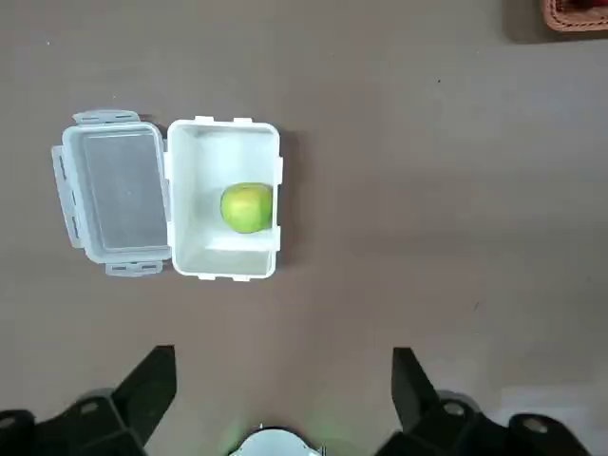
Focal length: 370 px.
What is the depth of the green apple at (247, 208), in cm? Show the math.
Real span: about 7.3 cm
Opposite edges: (220, 208), (272, 208)
Span in the image = 272 - 220 = 52 px
Distance from the camera = focal length * real span / span in the image = 370 * 7.3 / 52 = 51.9 cm
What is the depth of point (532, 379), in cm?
70.6
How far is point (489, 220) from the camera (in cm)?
62.8
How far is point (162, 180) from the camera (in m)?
0.601
